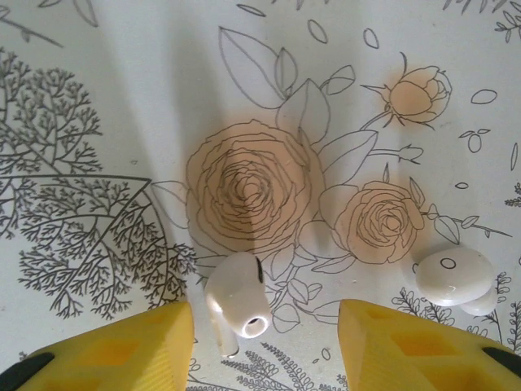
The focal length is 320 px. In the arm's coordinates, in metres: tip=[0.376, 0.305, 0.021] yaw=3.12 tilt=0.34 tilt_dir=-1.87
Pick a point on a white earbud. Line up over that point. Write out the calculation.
White earbud: at (238, 300)
Spot straight below the gripper: (266, 316)
Gap right in the picture ≈ -0.008 m
Gap up in the picture ≈ 0.008 m
Picture right, in the arm's axes = (cos(yaw), sin(yaw)) = (cos(3.12), sin(3.12)) = (-1.000, 0.022)
Picture up, in the arm's axes = (-sin(yaw), cos(yaw)) = (-0.022, -1.000)
Move = gap right · picture right + gap up · picture up = -0.008 · (-1.000, 0.022) + 0.008 · (-0.022, -1.000) = (0.008, -0.008) m
New position = tip + move = (0.376, 0.305) + (0.008, -0.008) = (0.384, 0.297) m
Distance to move = √(0.008² + (-0.008)²) = 0.011 m
Already lined up (within 0.02 m)? 0.011 < 0.02, so yes
